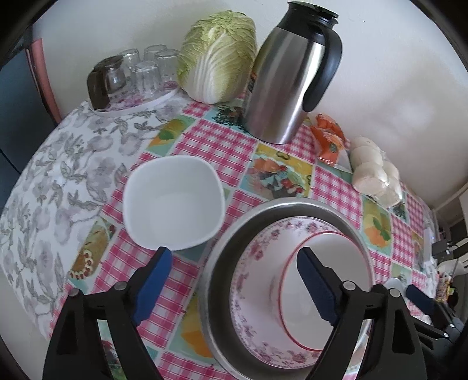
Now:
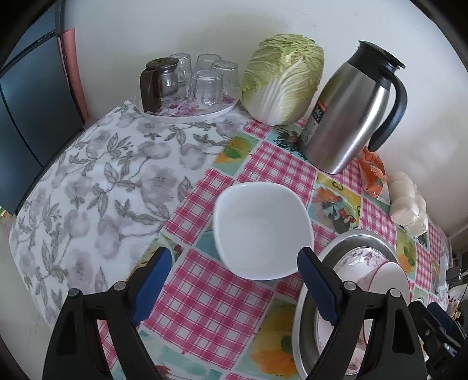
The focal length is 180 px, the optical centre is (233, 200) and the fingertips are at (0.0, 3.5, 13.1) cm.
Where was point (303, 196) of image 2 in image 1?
[236, 168]
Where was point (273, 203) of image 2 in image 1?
[188, 176]
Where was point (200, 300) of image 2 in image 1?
[130, 275]
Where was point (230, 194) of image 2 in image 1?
[141, 171]
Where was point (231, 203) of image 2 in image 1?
[143, 180]
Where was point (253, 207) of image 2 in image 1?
[168, 181]
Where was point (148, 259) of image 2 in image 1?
[91, 240]
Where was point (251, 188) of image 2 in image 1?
[163, 163]
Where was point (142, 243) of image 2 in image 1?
[86, 226]
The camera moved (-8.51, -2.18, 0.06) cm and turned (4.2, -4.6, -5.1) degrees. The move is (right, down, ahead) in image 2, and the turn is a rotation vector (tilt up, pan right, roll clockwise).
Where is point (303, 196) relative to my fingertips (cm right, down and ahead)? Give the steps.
In image 1: (236, 168)
Lens distortion: too large to triangulate
Estimated depth ≈ 28.5 cm
Right of the camera ≈ 11.8 cm
Down from the camera ≈ -0.7 cm
From the fingertips = (right, down, depth) - fingertips = (11.8, -0.7, 28.5) - (0.0, 3.5, 13.1) = (11.8, -4.2, 15.4) cm
Would closing now pinch that exact spot? no
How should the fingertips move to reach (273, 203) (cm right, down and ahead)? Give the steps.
In image 1: (188, 176)
Lens distortion: small
Without the rotation = (188, 176) rotated by (-4.2, 4.6, 5.1) degrees = (205, 186)
Shift in x = 205 - 273 = -68 px
Pixels from centre = 205 - 233 = -28 px
Depth = (focal length · move right - pixels from centre · move ahead) / shift = (180 · (-8.51) - (-28) · 0.06) / (-68) = (-1531.8 - (-1.68)) / (-68) = -1530.12 / (-68) = 22.5 cm
Right of the camera ≈ 5.2 cm
Down from the camera ≈ 0.3 cm
From the fingertips = (right, down, depth) - fingertips = (5.2, 0.3, 22.5) - (0.0, 3.5, 13.1) = (5.2, -3.2, 9.4) cm
Would closing now pinch that exact spot? no
